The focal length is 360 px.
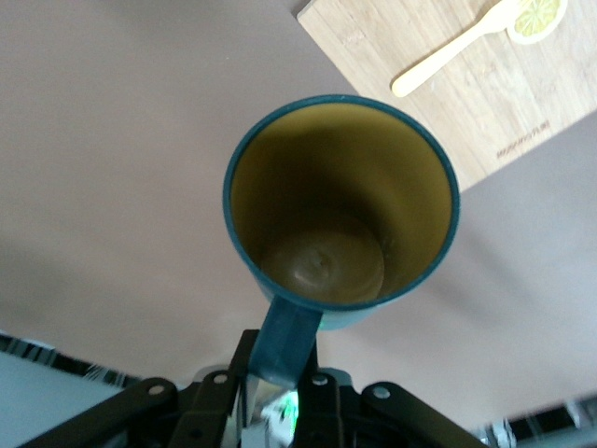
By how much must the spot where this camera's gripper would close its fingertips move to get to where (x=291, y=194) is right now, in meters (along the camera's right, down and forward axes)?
(0.006, -0.078, 0.004)

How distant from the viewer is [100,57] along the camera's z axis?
38.3cm

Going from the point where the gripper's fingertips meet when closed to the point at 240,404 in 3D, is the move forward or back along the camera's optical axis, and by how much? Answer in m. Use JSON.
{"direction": "back", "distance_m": 0.041}

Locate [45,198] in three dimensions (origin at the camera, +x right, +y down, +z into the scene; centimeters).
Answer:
(-35.7, -4.1, 49.9)

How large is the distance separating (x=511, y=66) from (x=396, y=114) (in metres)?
0.380

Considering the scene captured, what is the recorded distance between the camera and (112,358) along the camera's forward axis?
79.8cm

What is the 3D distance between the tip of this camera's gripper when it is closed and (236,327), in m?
0.613

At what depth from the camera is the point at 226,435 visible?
9.3 cm

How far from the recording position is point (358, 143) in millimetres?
137

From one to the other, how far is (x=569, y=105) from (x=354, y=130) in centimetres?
45.2

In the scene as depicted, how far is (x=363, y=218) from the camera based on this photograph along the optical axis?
0.589ft

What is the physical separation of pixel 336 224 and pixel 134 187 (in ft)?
1.323

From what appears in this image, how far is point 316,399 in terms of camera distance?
10.7 centimetres

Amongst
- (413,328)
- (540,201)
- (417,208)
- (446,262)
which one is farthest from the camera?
(413,328)

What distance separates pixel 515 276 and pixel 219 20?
0.669 m

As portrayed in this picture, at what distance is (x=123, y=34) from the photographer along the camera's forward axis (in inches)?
14.54

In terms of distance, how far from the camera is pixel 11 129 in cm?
43.0

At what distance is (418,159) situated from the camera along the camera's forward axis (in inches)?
4.85

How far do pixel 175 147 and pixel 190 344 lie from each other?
0.488 m

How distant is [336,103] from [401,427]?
9.9 cm

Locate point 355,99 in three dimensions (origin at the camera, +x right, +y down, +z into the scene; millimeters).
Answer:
(18, -42, 118)

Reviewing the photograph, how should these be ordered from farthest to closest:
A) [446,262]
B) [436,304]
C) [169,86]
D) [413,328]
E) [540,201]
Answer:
[413,328] > [436,304] > [446,262] > [540,201] > [169,86]

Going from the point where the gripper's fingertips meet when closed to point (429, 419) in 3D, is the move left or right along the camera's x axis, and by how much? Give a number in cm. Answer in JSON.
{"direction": "right", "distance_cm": 4.5}

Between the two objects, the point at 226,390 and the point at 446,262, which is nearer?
the point at 226,390

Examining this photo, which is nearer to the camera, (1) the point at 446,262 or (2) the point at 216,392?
(2) the point at 216,392

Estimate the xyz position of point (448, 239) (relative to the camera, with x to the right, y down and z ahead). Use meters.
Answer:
(0.044, 0.003, 0.109)

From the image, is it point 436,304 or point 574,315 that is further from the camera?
point 574,315
